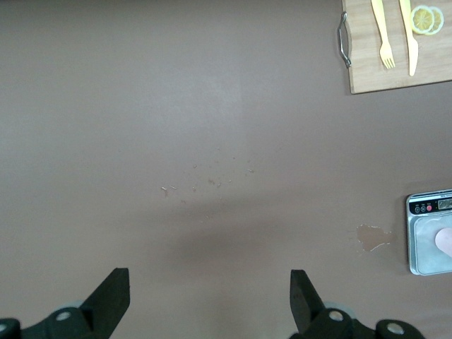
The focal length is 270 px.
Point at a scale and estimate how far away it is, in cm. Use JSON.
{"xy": [429, 210], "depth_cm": 64.7}
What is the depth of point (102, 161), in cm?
61.7
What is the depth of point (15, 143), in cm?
60.3
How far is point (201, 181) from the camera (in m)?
0.633
